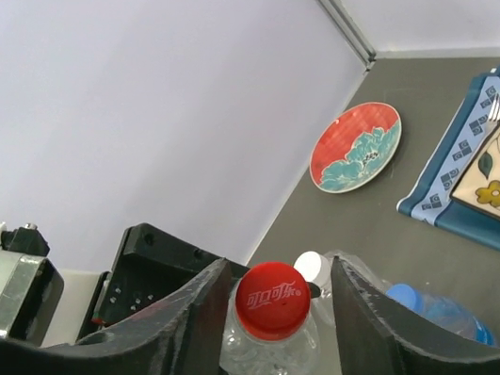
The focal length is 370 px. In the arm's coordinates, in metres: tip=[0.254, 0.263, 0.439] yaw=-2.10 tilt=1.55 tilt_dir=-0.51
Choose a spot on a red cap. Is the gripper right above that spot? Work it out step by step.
Red cap: at (274, 293)
Spot straight below the gripper: (280, 266)
Gap right in the picture ~ -0.001 m
Gap up in the picture ~ -0.012 m
Picture right, in the arm's axes = (cos(yaw), sin(yaw)) = (cos(-2.10), sin(-2.10)) = (-0.505, -0.863)
Picture up, in the arm's axes = (-sin(yaw), cos(yaw)) = (0.863, -0.505)
Move = gap right * picture right + gap up * picture up = -0.001 * (-0.505, -0.863) + (-0.012) * (0.863, -0.505) = (-0.010, 0.007) m
New position = tip + move = (0.254, 0.263) + (-0.010, 0.007) = (0.244, 0.270) m
Distance to move = sqrt((-0.010)**2 + 0.007**2) = 0.012 m
Lined up (within 0.02 m)? 0.012 < 0.02, so yes
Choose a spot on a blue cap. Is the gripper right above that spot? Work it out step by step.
Blue cap: at (406, 295)
Spot straight below the gripper: (280, 266)
Gap right in the picture ~ -0.024 m (as if seen from straight overhead; perspective puts the point's pixel right of the landing spot)
Gap up in the picture ~ 0.072 m (as if seen from straight overhead; perspective puts the point's pixel below the landing spot)
Picture right, in the arm's axes = (cos(yaw), sin(yaw)) = (cos(-2.10), sin(-2.10)) = (-0.505, -0.863)
Picture up, in the arm's axes = (-sin(yaw), cos(yaw)) = (0.863, -0.505)
Move = gap right * picture right + gap up * picture up = -0.024 * (-0.505, -0.863) + 0.072 * (0.863, -0.505) = (0.074, -0.016) m
New position = tip + move = (0.254, 0.263) + (0.074, -0.016) = (0.328, 0.247) m
Distance to move = sqrt(0.074**2 + (-0.016)**2) = 0.076 m
Lined up (within 0.02 m)? 0.076 >= 0.02, so no
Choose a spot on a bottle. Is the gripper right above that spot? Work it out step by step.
Bottle: at (255, 353)
Spot straight below the gripper: (280, 266)
Gap right in the picture ~ -0.044 m
Gap up in the picture ~ -0.018 m
Picture right, in the arm's axes = (cos(yaw), sin(yaw)) = (cos(-2.10), sin(-2.10)) = (-0.505, -0.863)
Picture up, in the arm's axes = (-sin(yaw), cos(yaw)) = (0.863, -0.505)
Move = gap right * picture right + gap up * picture up = -0.044 * (-0.505, -0.863) + (-0.018) * (0.863, -0.505) = (0.007, 0.047) m
New position = tip + move = (0.254, 0.263) + (0.007, 0.047) = (0.261, 0.310) m
Distance to move = sqrt(0.007**2 + 0.047**2) = 0.048 m
Lined up (within 0.02 m)? 0.048 >= 0.02, so no
